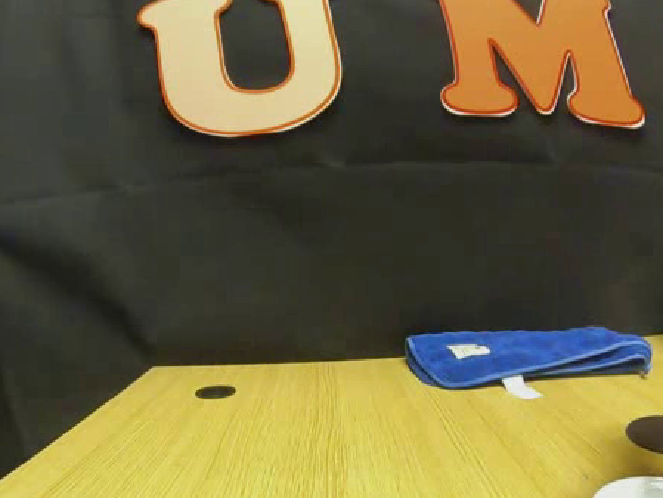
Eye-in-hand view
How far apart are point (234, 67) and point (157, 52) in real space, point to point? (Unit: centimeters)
Approximately 12.6 cm
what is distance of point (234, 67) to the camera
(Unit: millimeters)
Approximately 664 mm
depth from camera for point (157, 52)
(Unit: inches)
Approximately 25.6 in
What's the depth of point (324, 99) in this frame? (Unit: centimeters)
Approximately 67.3 cm
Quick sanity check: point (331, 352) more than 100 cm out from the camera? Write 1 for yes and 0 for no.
0
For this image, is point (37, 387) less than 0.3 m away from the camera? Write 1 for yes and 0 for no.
0
